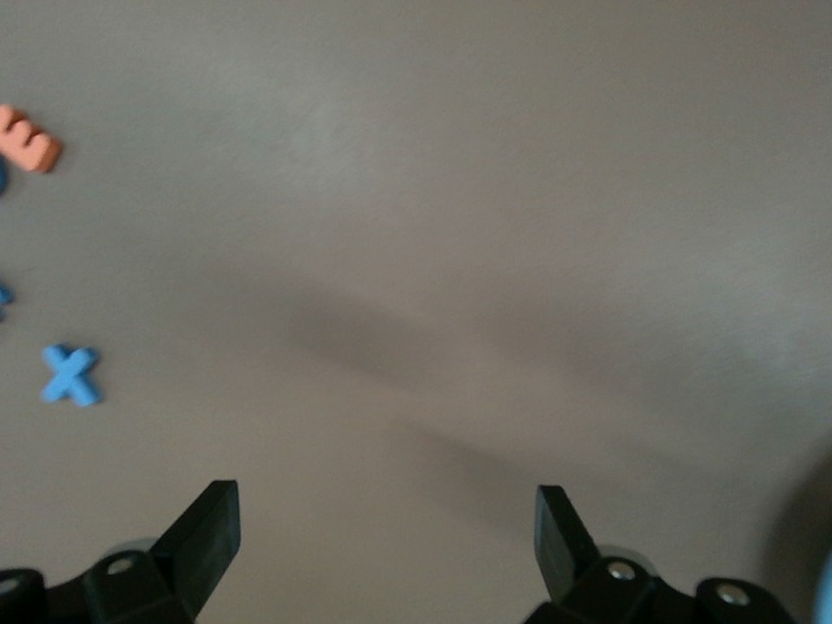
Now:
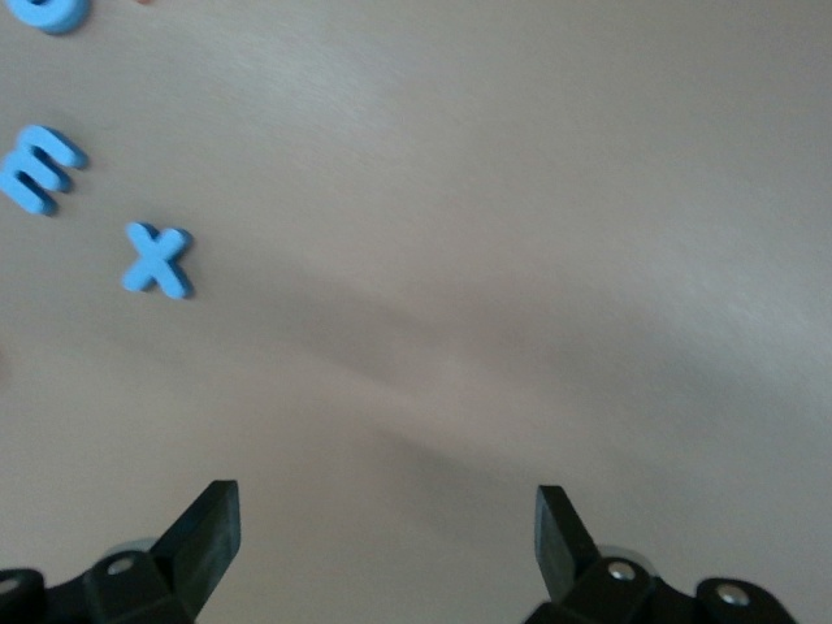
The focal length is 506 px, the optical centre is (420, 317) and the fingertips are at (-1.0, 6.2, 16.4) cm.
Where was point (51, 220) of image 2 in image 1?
out of view
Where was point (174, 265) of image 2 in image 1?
[85, 379]
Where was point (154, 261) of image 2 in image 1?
[66, 377]
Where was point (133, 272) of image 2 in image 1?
[51, 386]
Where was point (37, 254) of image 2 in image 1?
out of view
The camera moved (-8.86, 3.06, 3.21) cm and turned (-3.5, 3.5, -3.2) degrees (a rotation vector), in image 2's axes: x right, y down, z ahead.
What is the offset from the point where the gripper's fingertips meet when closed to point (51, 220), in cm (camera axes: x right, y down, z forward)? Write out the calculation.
In image 1: out of view, so can't triangulate
Depth: about 23.4 cm
Right of the camera: about -17.3 cm
Down from the camera: about -4.6 cm
Offset = (right, down, depth) - fingertips = (-17.3, -4.6, 23.4) - (-1.0, 6.2, 16.4) = (-16.3, -10.8, 7.0) cm
If I closed now, would that point be between the fingertips? no
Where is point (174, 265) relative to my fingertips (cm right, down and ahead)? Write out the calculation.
In image 1: (85, 379)
Lens distortion: small
Corrected for the turn = (85, 379) rotated by (3.5, -3.5, 3.2) degrees = (38, 329)
Parallax in x = 38 - 174 = -136 px
Pixels from centre = 38 - 420 = -382 px
Depth = (focal length * move right - pixels from centre * move ahead) / parallax = (506 * (-8.86) - (-382) * 3.21) / (-136) = (-4483.16 - (-1226.22)) / (-136) = -3256.94 / (-136) = 23.9 cm
Right of the camera = (x - centre x) * depth / focal length = (174 - 420) * 23.9 / 506 = -11.6 cm
Down from the camera = (y - centre y) * depth / focal length = (265 - 317) * 23.9 / 506 = -2.5 cm
Offset = (right, down, depth) - fingertips = (-11.6, -2.5, 23.9) - (-1.0, 6.2, 16.4) = (-10.6, -8.7, 7.5) cm
If I closed now, would that point be between the fingertips? no
